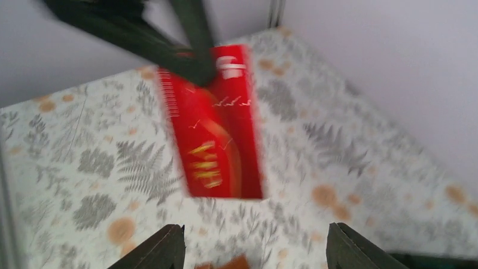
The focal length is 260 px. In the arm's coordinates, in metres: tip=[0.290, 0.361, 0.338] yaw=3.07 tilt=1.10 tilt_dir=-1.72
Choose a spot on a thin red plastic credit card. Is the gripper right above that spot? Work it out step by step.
Thin red plastic credit card: pixel (210, 111)
Going straight down, the gripper lands: below the image
Error right in the image ≈ -0.025 m
Error up in the image ≈ 0.066 m
Image right, in the arm's axes = (cos(yaw), sin(yaw)) = (cos(3.07), sin(3.07)) = (-0.997, 0.072)
Image up, in the arm's axes = (-sin(yaw), cos(yaw)) = (-0.072, -0.997)
Move = error right × image right + error up × image up = -0.025 × (-0.997, 0.072) + 0.066 × (-0.072, -0.997) = (0.020, -0.068) m
New position = tip + move = (0.290, 0.361) + (0.020, -0.068) = (0.310, 0.293) m
Length of the move = √(0.020² + (-0.068)²) = 0.071 m
Lined up (within 0.02 m)? 0.071 ≥ 0.02, so no
